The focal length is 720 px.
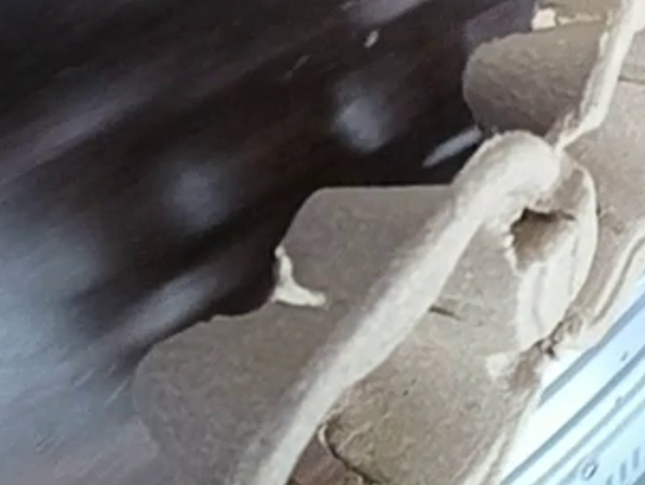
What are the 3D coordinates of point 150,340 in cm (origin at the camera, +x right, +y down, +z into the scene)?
(-4.7, 2.8, 19.4)

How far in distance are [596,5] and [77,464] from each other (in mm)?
183

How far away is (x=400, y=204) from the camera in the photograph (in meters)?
0.120

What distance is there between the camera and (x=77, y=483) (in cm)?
19.5

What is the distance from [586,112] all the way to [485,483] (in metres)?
0.088

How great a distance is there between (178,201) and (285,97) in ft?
0.134

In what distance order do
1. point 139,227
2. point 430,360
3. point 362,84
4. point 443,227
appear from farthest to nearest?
point 362,84 > point 139,227 > point 430,360 > point 443,227

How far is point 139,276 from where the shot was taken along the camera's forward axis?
0.187 m

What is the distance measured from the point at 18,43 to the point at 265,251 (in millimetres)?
89

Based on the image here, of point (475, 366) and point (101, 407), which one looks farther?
point (101, 407)

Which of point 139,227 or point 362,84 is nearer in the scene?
point 139,227

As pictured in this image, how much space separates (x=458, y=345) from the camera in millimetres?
159

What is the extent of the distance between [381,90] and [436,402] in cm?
9.4

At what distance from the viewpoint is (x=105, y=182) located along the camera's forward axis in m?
0.175

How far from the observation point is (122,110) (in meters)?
0.171

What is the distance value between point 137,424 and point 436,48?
144 mm

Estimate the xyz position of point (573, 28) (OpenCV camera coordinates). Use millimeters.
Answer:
(56, -45, 147)

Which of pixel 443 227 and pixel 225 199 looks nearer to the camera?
pixel 443 227

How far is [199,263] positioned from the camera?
195 mm

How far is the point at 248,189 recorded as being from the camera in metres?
0.196

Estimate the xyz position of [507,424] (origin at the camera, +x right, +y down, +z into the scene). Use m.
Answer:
(0.044, 0.043, 0.165)

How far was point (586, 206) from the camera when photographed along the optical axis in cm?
14.9

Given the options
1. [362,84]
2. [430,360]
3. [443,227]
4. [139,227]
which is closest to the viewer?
[443,227]
